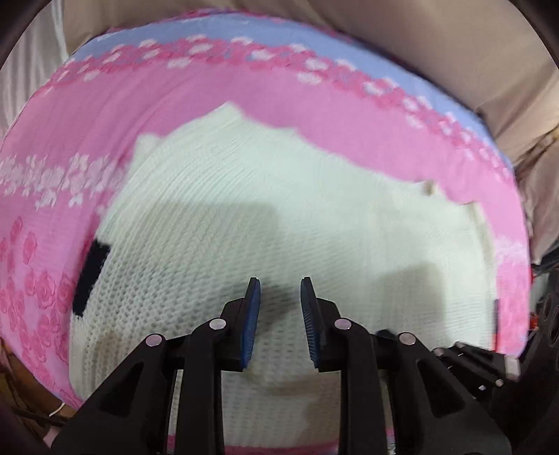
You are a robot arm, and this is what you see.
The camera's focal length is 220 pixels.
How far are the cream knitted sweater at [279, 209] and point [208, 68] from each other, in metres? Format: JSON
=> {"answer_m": 0.271}
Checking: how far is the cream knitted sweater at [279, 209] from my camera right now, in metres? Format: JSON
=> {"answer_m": 0.156}
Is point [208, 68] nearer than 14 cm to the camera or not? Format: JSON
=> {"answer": false}
